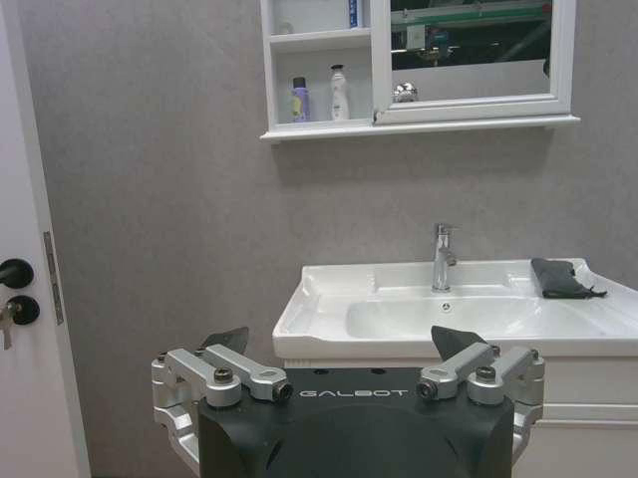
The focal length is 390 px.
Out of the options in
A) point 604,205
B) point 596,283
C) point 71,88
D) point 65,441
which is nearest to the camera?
point 65,441

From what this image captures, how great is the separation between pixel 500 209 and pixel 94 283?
1.278 meters

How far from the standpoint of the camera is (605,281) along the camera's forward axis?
968 millimetres

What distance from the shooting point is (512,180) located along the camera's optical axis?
1086 millimetres

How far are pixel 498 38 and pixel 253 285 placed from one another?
942mm

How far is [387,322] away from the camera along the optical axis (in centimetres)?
103.4

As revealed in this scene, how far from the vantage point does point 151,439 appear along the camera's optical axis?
1.348 m

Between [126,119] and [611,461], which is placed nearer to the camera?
[611,461]

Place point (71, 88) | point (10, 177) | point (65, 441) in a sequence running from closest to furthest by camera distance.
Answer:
point (10, 177)
point (65, 441)
point (71, 88)

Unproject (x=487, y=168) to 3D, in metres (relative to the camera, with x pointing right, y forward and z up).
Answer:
(0.463, 1.086, 0.209)

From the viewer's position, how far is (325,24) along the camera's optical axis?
1066mm

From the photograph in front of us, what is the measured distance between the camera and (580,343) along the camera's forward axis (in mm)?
656

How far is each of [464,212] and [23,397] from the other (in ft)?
3.586

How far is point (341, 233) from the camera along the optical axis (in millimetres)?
1156

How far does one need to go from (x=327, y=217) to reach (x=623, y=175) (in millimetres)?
818

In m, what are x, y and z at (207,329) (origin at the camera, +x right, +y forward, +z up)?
(-0.364, 1.252, -0.273)

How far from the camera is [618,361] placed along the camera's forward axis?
26.10 inches

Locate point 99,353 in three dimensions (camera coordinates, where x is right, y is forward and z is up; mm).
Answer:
(-749, 1307, -368)

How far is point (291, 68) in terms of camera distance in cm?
109.8

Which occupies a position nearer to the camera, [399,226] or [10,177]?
[10,177]

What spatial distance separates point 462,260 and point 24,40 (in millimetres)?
1393

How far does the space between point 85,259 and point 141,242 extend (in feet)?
0.677

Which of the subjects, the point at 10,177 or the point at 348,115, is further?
the point at 348,115
